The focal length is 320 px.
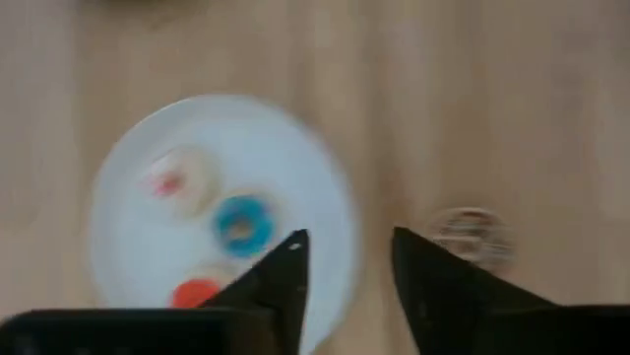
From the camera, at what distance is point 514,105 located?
0.201 m

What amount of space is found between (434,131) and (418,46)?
0.057m

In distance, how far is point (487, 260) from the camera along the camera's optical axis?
7.94 inches

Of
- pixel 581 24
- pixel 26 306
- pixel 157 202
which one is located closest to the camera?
pixel 581 24

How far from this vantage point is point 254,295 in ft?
0.205

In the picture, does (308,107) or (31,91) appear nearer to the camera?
(308,107)

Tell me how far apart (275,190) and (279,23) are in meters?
0.118

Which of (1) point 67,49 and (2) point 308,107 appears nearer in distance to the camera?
(2) point 308,107

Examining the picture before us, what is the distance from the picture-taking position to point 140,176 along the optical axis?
240 mm

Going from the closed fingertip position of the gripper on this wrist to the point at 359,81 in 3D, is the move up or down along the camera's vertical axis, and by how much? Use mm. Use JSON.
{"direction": "up", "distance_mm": 87}

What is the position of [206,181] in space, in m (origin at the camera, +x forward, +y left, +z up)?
(0.235, 0.082, -0.001)

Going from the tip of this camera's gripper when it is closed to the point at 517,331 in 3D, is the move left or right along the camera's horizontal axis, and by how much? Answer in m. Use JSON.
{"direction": "right", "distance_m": 0.020}

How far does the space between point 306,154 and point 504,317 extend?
175mm

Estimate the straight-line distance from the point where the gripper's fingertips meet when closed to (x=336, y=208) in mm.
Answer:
100

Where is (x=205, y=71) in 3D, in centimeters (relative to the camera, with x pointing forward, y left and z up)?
(23.5, 8.3, 8.1)

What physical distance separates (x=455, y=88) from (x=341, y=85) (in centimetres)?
7.5

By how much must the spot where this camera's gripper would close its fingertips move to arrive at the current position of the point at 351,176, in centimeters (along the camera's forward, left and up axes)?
(11.3, -1.4, 2.2)

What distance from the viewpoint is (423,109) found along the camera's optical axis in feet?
0.693

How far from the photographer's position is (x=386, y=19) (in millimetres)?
212

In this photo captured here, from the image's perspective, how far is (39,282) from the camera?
0.273 meters

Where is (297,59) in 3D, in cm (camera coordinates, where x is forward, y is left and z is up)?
(22.4, 1.4, 8.5)

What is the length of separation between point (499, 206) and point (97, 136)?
11.97 inches

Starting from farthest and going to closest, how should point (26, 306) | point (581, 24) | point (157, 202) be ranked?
point (26, 306) > point (157, 202) > point (581, 24)

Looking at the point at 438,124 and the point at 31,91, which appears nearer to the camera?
the point at 438,124

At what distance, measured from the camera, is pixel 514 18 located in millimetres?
198

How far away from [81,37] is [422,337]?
0.315 m

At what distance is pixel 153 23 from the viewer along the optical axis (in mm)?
240
